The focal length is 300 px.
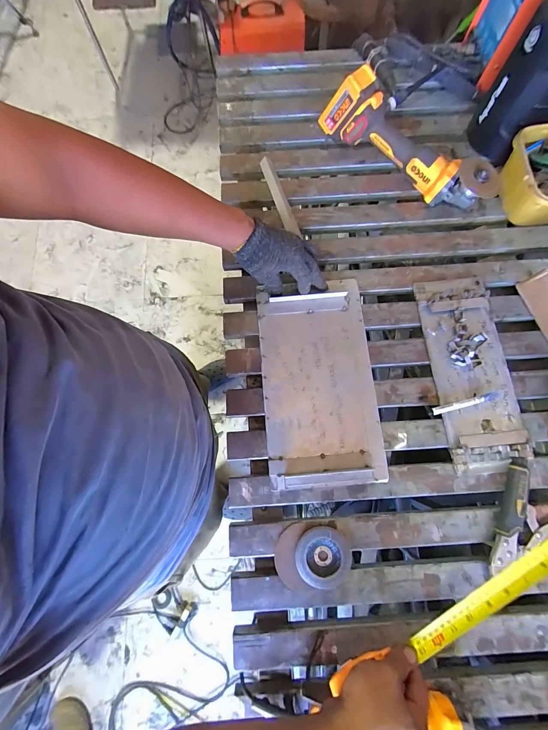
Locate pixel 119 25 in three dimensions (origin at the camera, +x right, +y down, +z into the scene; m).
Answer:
(-0.929, -2.051, 1.817)

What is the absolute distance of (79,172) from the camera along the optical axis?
0.328 meters

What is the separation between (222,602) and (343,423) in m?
1.156

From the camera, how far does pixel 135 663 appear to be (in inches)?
46.18

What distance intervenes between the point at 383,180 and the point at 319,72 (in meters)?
0.328

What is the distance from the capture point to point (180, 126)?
5.910ft

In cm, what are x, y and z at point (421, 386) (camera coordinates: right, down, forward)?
(26.6, 3.8, 54.4)

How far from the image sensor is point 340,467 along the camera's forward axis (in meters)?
0.514

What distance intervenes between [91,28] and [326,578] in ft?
9.545

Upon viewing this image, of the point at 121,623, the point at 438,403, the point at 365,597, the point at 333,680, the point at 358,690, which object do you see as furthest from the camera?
the point at 121,623

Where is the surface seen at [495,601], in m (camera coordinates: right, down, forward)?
(0.251, 0.268, 0.341)

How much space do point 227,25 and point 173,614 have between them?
251.4 cm

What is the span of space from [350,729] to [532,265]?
76.3 cm

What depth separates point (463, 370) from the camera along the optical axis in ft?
1.791

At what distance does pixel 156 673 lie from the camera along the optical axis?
1138 mm

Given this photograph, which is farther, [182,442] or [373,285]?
[373,285]

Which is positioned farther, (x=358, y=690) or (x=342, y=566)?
(x=342, y=566)

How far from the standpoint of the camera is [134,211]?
1.241ft

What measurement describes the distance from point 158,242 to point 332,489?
1.479 m

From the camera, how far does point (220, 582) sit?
124.5cm

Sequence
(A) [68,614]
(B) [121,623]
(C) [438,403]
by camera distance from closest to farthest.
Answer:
(A) [68,614], (C) [438,403], (B) [121,623]

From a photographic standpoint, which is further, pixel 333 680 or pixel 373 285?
pixel 373 285

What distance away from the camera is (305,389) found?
21.45 inches
